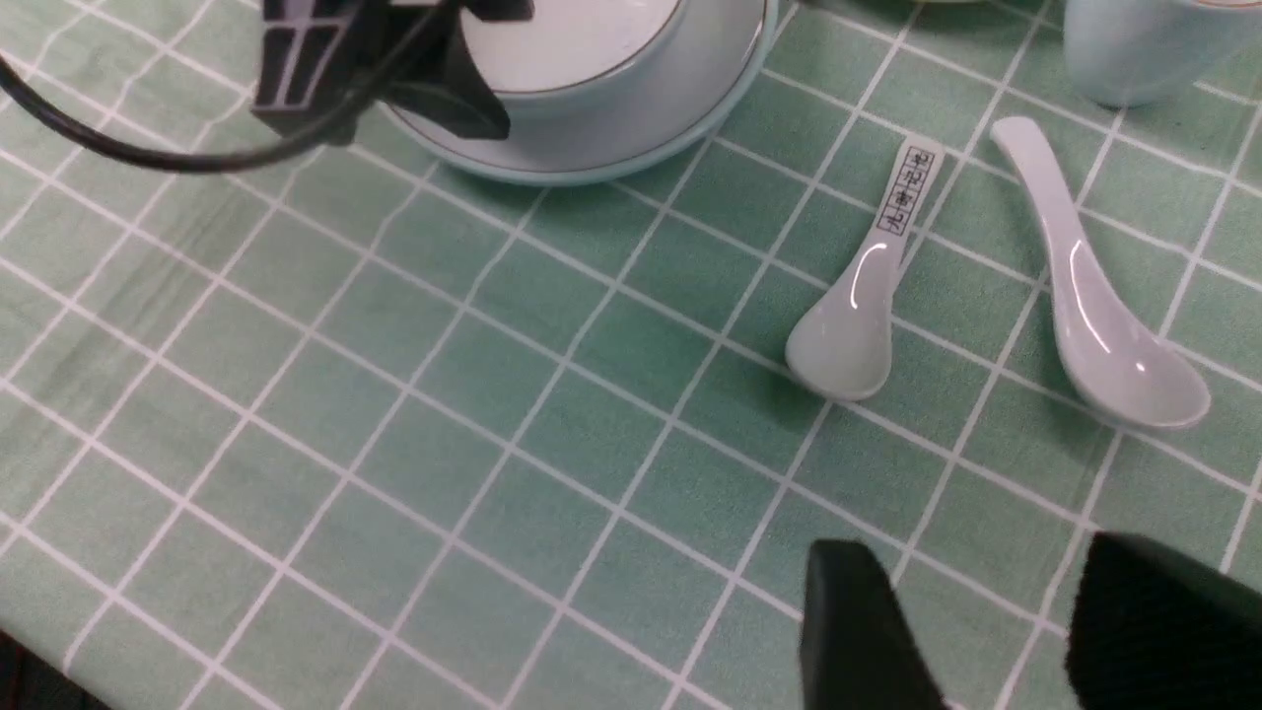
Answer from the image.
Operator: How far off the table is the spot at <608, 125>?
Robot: 2.9 centimeters
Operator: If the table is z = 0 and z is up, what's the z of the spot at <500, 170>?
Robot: 1.9 centimeters
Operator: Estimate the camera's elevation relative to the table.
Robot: 32.7 centimeters
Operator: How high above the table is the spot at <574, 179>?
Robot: 1.9 centimeters
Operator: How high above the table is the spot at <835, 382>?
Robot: 2.5 centimeters
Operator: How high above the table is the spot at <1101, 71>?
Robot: 2.4 centimeters
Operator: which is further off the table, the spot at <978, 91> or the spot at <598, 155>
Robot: the spot at <598, 155>
